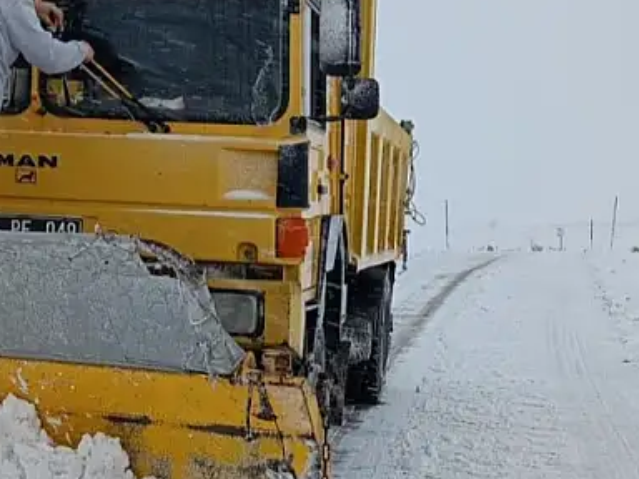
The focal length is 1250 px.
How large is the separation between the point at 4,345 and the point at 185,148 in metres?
1.51

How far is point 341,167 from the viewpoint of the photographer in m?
6.71

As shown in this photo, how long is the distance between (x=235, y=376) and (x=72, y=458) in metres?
0.59

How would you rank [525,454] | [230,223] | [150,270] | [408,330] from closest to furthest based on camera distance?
[150,270], [230,223], [525,454], [408,330]

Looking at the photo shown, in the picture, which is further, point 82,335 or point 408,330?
point 408,330

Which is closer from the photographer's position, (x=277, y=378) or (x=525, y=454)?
(x=277, y=378)

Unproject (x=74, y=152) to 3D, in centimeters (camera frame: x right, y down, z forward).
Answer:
(-105, -38, 529)

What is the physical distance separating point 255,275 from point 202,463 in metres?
1.28

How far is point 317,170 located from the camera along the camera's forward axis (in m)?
5.70

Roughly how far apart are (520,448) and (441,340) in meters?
5.08

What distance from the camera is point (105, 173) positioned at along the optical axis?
17.3ft

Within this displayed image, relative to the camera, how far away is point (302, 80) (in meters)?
5.45

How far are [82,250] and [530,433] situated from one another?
500cm

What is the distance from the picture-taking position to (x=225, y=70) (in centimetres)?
545

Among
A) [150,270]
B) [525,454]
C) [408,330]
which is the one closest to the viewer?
[150,270]

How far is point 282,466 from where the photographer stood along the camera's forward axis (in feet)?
13.1

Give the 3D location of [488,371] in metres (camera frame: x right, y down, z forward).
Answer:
(1.44, 1.13, 10.75)

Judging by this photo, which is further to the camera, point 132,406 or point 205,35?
point 205,35

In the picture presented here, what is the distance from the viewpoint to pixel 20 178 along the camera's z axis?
5.33m

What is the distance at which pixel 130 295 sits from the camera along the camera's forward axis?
151 inches

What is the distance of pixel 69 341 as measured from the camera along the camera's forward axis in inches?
155

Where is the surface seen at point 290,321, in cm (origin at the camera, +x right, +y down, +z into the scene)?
(-12, 34, 521)

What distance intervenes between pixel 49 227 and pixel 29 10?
3.01 ft
